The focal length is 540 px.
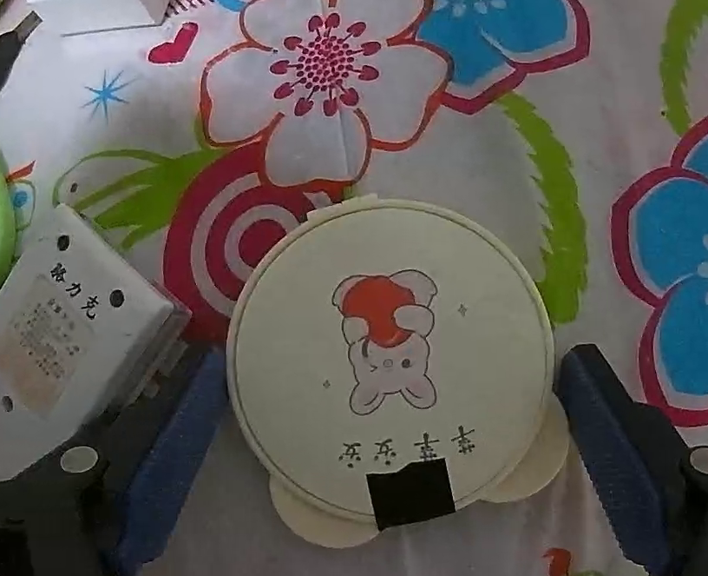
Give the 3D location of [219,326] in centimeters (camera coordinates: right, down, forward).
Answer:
(-3.4, 1.0, 13.2)

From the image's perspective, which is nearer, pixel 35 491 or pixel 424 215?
pixel 35 491

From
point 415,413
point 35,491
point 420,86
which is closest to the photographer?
point 35,491

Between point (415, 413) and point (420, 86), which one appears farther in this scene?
point (420, 86)

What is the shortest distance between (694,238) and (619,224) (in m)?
0.023

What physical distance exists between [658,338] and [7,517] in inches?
5.60

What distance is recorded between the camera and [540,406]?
0.111 meters

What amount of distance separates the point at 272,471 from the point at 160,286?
0.056 metres

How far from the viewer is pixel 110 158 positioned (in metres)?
0.145

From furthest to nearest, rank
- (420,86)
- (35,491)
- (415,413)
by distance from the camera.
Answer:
1. (420,86)
2. (415,413)
3. (35,491)

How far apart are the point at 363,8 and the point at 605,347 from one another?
4.55 inches

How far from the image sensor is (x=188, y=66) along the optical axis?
0.480 feet

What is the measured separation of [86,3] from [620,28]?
0.551ft

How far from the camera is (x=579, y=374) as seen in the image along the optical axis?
103 millimetres

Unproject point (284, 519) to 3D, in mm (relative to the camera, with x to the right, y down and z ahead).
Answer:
(-16, 53, 113)

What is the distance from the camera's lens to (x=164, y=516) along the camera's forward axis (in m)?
0.086

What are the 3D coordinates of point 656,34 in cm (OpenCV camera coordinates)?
(9.1, -7.4, 12.8)

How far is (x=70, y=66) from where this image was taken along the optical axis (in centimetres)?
15.4

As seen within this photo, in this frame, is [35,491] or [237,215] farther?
[237,215]

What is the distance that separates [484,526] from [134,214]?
12.2cm

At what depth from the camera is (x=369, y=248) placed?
12.4 cm

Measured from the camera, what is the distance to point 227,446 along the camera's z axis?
12.7 centimetres

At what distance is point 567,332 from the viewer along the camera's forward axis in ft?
0.395
